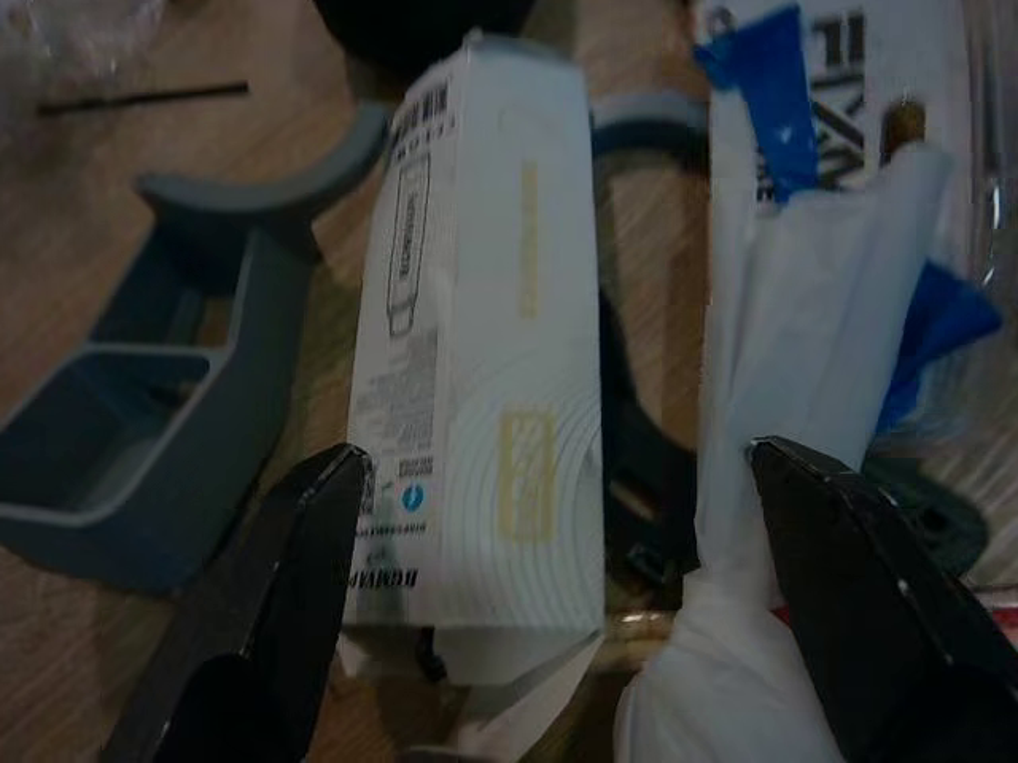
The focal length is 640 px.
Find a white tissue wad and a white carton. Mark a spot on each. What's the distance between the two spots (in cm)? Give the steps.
White tissue wad: at (812, 326), depth ≈ 11.1 cm
White carton: at (479, 352), depth ≈ 12.2 cm
Gap in the image plane ≈ 5.9 cm
Depth gap = 12.2 - 11.1 = 1.1 cm
Total distance = √(gap in the image plane² + depth gap²) = √(5.9² + 1.1²) = 6.0 cm
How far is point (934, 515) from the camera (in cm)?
11.5
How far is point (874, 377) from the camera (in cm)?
10.8
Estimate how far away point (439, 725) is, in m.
0.120
